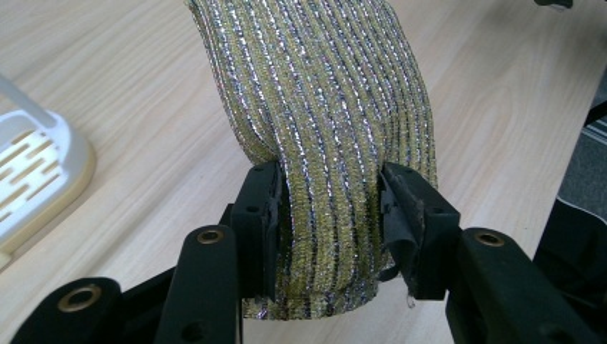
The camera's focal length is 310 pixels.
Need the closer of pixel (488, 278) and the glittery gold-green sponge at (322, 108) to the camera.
pixel (488, 278)
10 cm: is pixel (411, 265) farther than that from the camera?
no
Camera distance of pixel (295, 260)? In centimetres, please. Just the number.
9.0
